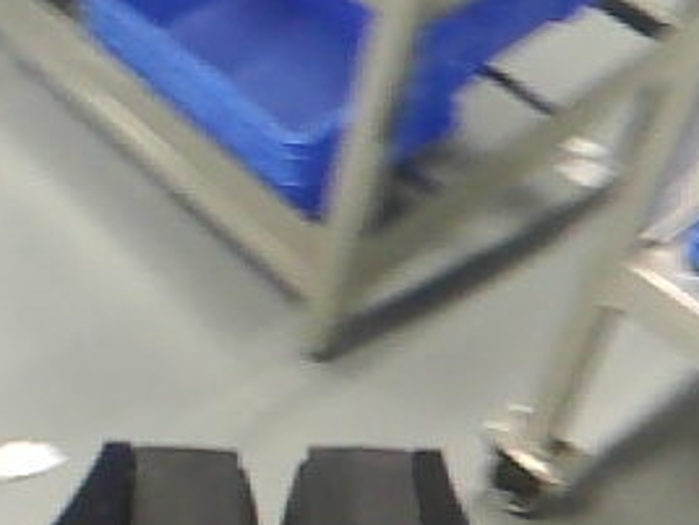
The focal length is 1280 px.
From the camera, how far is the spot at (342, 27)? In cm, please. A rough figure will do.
176 centimetres.
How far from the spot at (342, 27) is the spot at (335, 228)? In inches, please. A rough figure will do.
18 inches.
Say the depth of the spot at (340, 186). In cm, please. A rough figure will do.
139 centimetres.
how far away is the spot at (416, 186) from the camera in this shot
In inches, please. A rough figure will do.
67 inches.
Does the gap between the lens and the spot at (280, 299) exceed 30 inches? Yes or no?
Yes.
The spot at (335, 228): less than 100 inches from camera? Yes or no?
Yes.
